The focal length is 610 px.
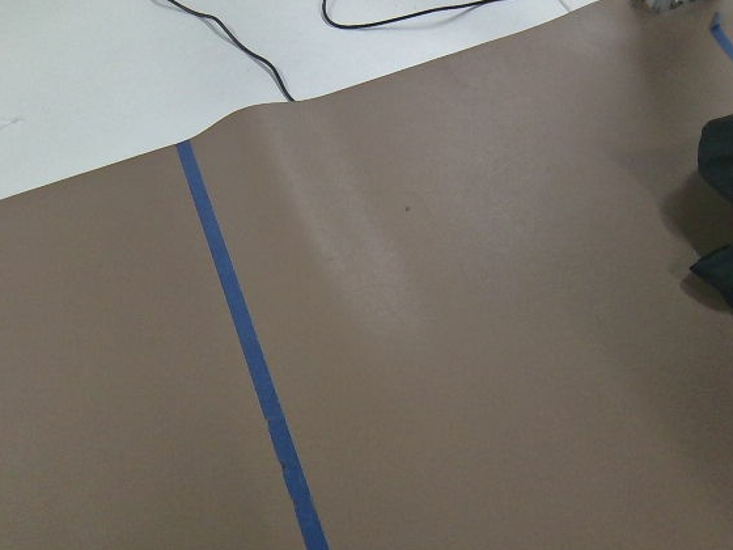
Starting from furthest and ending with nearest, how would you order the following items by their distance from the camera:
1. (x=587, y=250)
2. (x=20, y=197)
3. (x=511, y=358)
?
(x=20, y=197) → (x=587, y=250) → (x=511, y=358)

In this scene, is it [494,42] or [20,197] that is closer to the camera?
[20,197]

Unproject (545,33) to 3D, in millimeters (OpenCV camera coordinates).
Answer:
(137, -185, 462)

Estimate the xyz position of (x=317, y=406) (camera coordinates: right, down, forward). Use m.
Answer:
(-0.027, 0.071, 0.332)

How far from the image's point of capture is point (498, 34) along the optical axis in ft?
2.037

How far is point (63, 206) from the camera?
1.338 feet

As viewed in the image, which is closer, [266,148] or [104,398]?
[104,398]

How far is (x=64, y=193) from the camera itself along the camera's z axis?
413 millimetres

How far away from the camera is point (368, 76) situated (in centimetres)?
59.9

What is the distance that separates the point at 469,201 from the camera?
1.285ft

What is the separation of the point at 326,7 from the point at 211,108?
17.8cm

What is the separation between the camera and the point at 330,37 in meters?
0.631

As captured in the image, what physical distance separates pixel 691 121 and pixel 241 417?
1.162ft

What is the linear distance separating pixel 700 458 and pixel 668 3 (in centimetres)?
34.1

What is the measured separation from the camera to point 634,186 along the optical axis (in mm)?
389

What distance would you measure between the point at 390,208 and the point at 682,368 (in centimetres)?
19.4

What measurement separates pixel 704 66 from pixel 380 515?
388mm

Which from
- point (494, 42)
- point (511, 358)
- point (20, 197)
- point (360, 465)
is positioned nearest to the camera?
point (360, 465)

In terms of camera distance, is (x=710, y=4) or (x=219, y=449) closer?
(x=219, y=449)

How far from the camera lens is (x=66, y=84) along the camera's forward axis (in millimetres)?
614

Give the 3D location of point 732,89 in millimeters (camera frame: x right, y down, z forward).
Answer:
(261, -132, 425)

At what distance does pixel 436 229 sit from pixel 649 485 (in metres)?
0.185

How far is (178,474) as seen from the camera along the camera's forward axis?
0.319m
